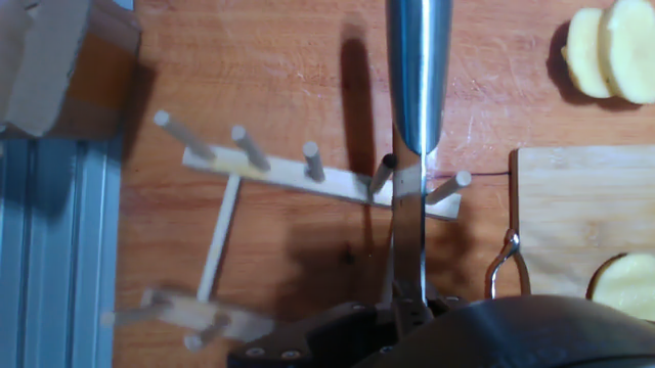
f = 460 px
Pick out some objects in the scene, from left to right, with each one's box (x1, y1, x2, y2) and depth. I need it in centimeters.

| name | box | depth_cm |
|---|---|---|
| cardboard box | [0, 0, 140, 139] | 30.7 |
| metal hook | [487, 229, 520, 298] | 34.8 |
| wooden cutting board | [513, 145, 655, 296] | 33.5 |
| potato slice | [562, 8, 613, 98] | 32.2 |
| potato slice | [592, 254, 655, 321] | 33.3 |
| potato slice | [599, 0, 655, 104] | 31.6 |

